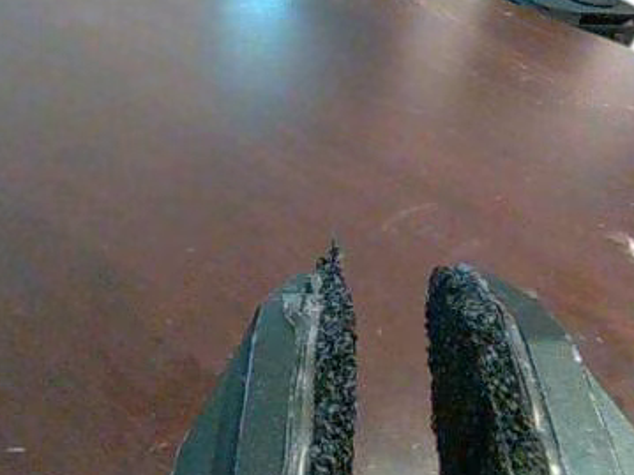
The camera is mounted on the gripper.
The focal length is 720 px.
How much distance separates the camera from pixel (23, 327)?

0.227 m

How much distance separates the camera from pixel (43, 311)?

0.234 m

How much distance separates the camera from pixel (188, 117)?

0.356 m

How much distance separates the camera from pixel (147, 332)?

0.234 m

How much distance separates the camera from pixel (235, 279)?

0.262 m

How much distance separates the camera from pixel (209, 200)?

0.301 m

